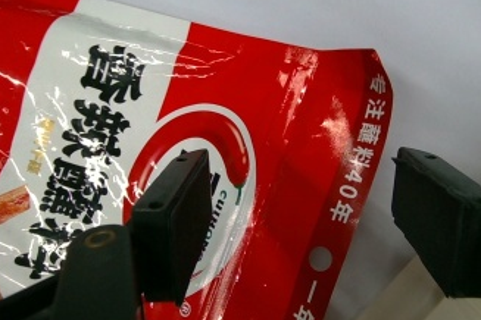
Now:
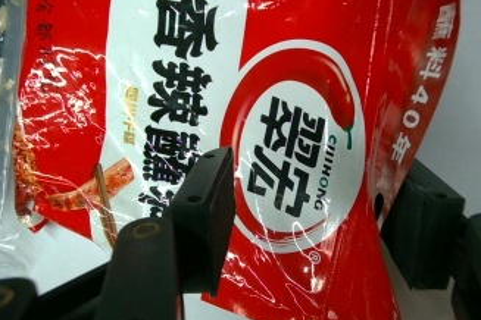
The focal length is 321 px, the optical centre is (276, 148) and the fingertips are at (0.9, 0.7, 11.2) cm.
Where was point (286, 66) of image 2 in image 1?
[198, 125]
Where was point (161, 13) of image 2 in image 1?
[91, 59]
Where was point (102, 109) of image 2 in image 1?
[10, 134]
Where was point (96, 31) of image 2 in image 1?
[21, 61]
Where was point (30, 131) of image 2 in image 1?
out of view
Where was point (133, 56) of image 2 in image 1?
[55, 91]
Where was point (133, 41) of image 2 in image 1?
[58, 78]
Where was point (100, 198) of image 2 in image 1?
out of view
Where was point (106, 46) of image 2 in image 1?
[29, 77]
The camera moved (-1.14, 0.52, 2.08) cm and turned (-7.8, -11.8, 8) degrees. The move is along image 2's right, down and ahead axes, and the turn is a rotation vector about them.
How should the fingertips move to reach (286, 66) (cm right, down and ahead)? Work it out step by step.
In image 1: (198, 125)
Lens distortion: small
Corrected for the turn = (198, 125) rotated by (7.8, 11.8, -8) degrees = (259, 88)
Disparity in x = 259 - 286 = -27 px
Pixels from centre = 259 - 276 = -17 px
Depth = (focal length * move right - pixels from centre * move ahead) / disparity = (321 * (-1.14) - (-17) * 2.08) / (-27) = (-365.94 - (-35.36)) / (-27) = -330.58 / (-27) = 12.2 cm
Right of the camera = (x - centre x) * depth / focal length = (286 - 276) * 12.2 / 321 = 0.4 cm
Down from the camera = (y - centre y) * depth / focal length = (66 - 148) * 12.2 / 321 = -3.1 cm
From the fingertips = (right, down, depth) - fingertips = (0.4, -3.1, 12.2) - (0.9, 0.7, 11.2) = (-0.5, -3.8, 1.0) cm
If I closed now, would that point be between the fingertips? no
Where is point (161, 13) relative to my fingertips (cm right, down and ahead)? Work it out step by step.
In image 1: (91, 59)
Lens distortion: small
Corrected for the turn = (91, 59) rotated by (7.8, 11.8, -8) degrees = (153, 42)
Disparity in y = 42 - 13 = 29 px
Pixels from centre = 42 - 148 = -106 px
Depth = (focal length * move down - pixels from centre * move ahead) / disparity = (321 * 0.52 - (-106) * 2.08) / 29 = (166.92 - (-220.48)) / 29 = 387.4 / 29 = 13.4 cm
Right of the camera = (x - centre x) * depth / focal length = (161 - 276) * 13.4 / 321 = -4.8 cm
Down from the camera = (y - centre y) * depth / focal length = (13 - 148) * 13.4 / 321 = -5.6 cm
From the fingertips = (right, down, depth) - fingertips = (-4.8, -5.6, 13.4) - (0.9, 0.7, 11.2) = (-5.7, -6.3, 2.2) cm
If I closed now, would that point be between the fingertips? no
